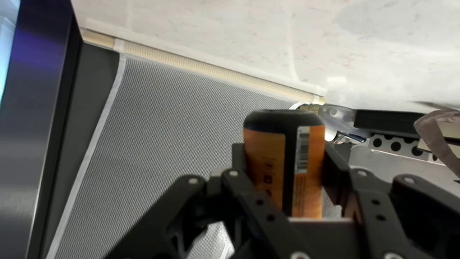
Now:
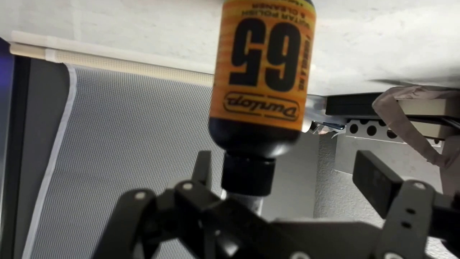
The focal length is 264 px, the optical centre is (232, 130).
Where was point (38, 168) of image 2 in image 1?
[79, 151]
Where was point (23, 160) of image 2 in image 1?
[65, 142]
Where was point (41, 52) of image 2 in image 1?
[111, 41]
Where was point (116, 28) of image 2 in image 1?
[213, 32]
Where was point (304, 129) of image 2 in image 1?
[327, 138]
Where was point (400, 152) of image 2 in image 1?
[414, 168]
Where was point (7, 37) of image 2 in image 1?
[82, 24]
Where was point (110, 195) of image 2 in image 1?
[143, 182]
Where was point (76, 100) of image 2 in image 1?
[121, 88]
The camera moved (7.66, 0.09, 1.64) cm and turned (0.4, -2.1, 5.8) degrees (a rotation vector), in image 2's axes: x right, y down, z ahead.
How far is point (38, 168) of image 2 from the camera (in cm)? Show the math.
In image 1: (79, 151)
Lens distortion: small
With the camera's turn undone = (79, 151) rotated by (-0.4, 2.1, -5.8) degrees = (94, 167)
Shift in x = 94 - 38 = 56 px
Pixels from centre = 94 - 232 = -138 px
Depth = (focal length · move right - pixels from centre · move ahead) / shift = (264 · 7.66 - (-138) · 1.64) / 56 = (2022.24 - (-226.32)) / 56 = 2248.56 / 56 = 40.2 cm
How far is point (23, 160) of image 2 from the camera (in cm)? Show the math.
In image 1: (65, 142)
Lens distortion: small
With the camera's turn undone = (65, 142) rotated by (-0.4, 2.1, -5.8) degrees = (80, 160)
Shift in x = 80 - 23 = 57 px
Pixels from centre = 80 - 232 = -152 px
Depth = (focal length · move right - pixels from centre · move ahead) / shift = (264 · 7.66 - (-152) · 1.64) / 57 = (2022.24 - (-249.28)) / 57 = 2271.52 / 57 = 39.9 cm
